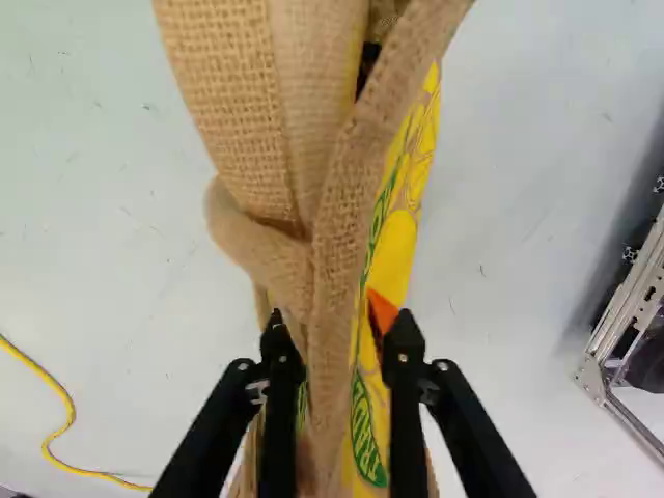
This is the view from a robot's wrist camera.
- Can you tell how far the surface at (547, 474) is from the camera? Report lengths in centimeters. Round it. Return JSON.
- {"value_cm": 67}
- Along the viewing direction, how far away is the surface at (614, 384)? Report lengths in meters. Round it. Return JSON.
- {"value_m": 0.37}
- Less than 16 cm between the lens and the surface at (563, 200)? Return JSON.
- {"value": false}
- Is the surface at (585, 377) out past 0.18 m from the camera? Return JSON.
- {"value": true}
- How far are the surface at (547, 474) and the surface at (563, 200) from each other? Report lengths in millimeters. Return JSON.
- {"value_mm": 799}
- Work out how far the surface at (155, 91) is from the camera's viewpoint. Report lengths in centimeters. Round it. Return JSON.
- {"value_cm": 27}
